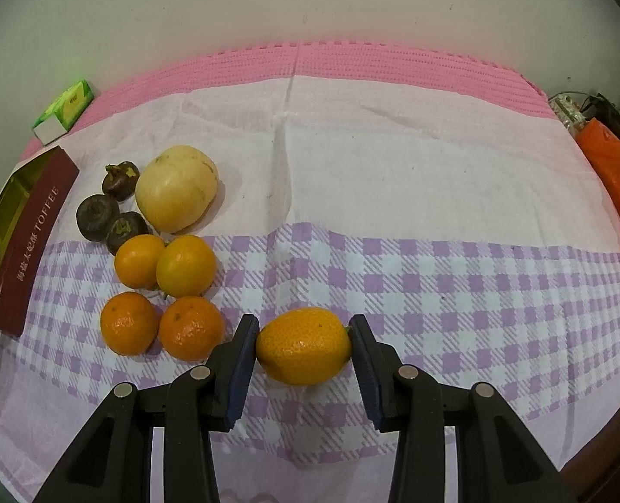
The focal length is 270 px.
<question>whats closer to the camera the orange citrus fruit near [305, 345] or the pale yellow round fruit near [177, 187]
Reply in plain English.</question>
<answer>The orange citrus fruit, by the look of it.</answer>
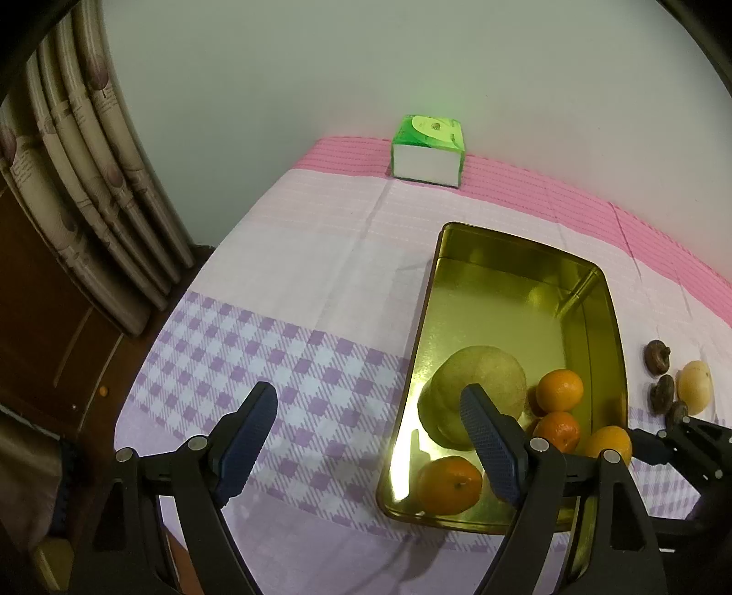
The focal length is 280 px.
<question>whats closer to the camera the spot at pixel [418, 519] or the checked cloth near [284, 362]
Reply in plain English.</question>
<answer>The spot at pixel [418, 519], by the look of it.</answer>
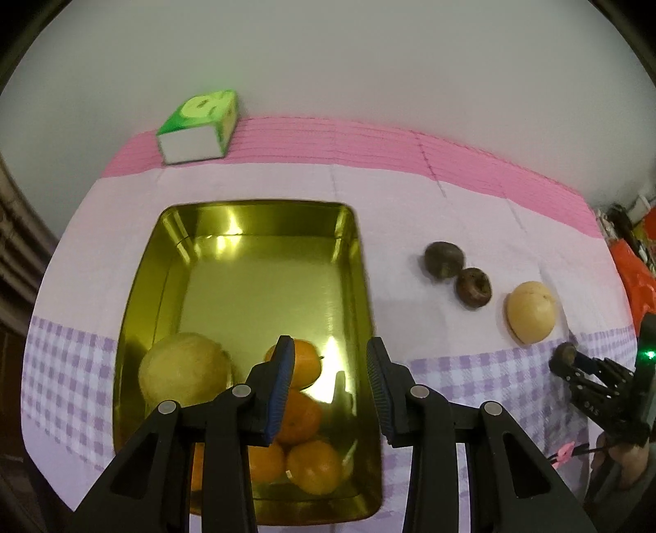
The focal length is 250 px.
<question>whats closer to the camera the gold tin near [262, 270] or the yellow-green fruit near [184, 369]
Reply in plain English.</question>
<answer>The yellow-green fruit, by the look of it.</answer>
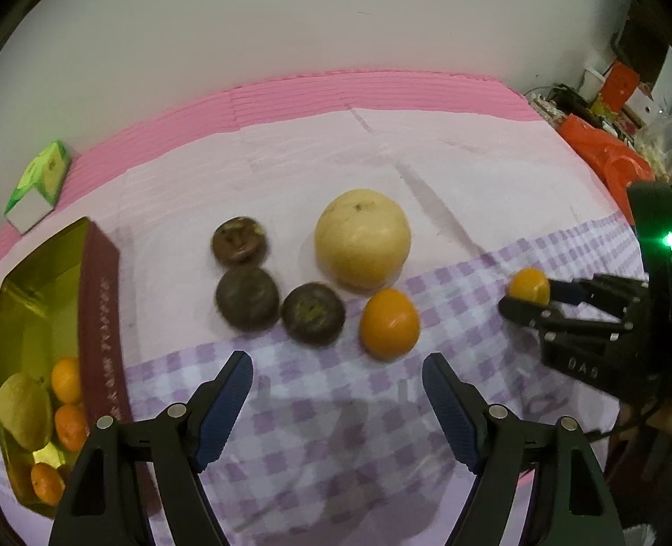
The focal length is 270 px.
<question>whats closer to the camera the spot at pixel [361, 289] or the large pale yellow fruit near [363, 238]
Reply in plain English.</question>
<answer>The large pale yellow fruit near [363, 238], by the look of it.</answer>
